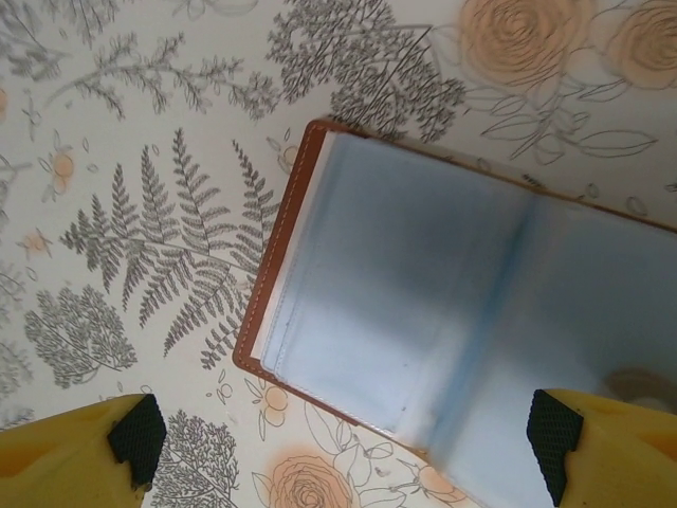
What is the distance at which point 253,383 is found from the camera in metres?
0.176

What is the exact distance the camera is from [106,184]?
19.6 cm

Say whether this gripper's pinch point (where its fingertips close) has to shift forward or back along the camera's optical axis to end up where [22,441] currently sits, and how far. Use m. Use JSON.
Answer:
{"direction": "back", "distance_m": 0.024}

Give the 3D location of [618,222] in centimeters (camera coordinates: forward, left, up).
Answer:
(11.2, -7.6, 0.9)

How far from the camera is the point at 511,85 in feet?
0.448

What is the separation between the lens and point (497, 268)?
0.426 ft

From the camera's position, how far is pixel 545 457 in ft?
0.288

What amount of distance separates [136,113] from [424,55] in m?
0.130

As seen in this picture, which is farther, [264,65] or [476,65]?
[264,65]

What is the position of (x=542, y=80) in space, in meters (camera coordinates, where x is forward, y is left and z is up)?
(0.133, -0.065, 0.056)

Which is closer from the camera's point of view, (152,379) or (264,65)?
(264,65)

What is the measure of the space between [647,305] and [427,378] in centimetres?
6.7

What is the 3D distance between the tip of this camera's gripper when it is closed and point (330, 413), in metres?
0.074

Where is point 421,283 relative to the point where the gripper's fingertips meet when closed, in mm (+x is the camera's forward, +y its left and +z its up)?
(45, -25, 26)

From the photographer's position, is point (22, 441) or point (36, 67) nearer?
point (22, 441)

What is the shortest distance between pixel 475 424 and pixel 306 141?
11.5 cm

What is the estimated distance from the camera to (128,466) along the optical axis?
0.080 m

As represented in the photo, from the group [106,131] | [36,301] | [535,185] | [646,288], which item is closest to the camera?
[646,288]

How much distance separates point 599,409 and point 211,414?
0.157 meters

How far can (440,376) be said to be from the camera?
138 millimetres

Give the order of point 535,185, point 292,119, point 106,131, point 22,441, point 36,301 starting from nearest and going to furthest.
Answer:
point 22,441 → point 535,185 → point 292,119 → point 106,131 → point 36,301

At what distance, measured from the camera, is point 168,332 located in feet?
0.620

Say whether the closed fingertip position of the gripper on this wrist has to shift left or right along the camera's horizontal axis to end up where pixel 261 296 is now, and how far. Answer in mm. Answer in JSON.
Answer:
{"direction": "left", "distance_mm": 33}

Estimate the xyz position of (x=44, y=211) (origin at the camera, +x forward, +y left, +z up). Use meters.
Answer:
(0.210, 0.153, 0.022)

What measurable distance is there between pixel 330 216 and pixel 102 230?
123mm

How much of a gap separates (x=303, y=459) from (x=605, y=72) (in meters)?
0.178

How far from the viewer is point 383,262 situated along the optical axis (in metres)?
0.142
